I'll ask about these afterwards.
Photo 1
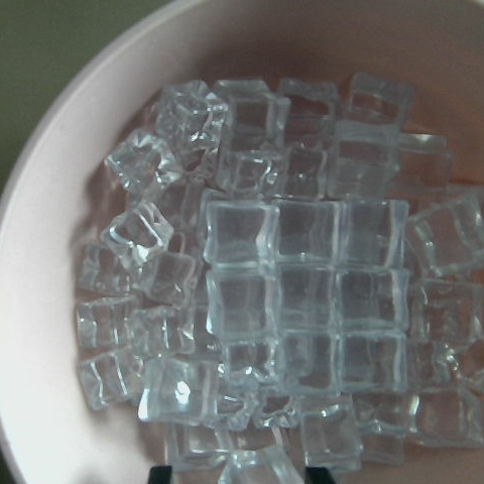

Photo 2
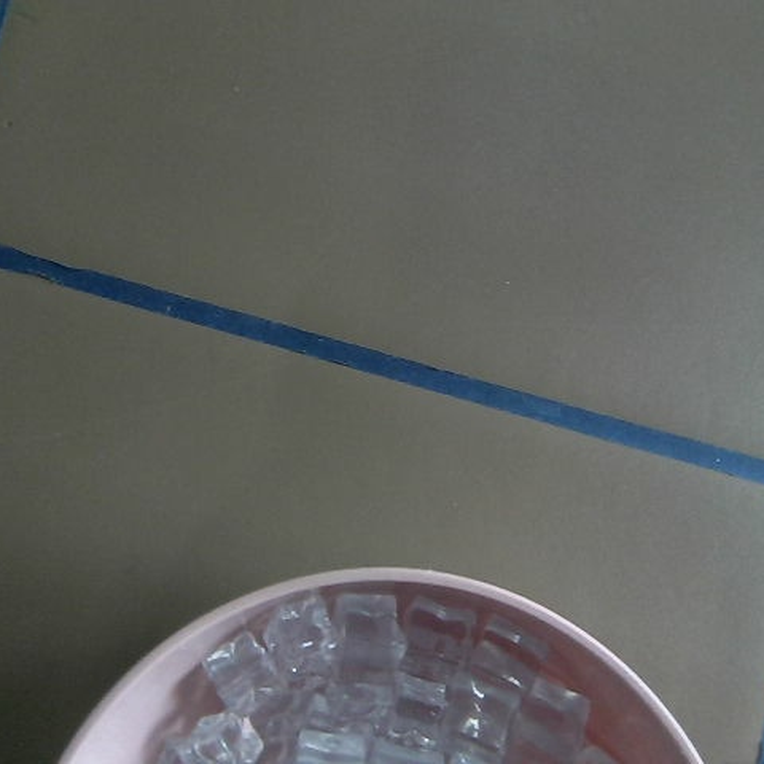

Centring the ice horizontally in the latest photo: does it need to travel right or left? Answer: Right.
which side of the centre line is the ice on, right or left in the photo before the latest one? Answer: Left.
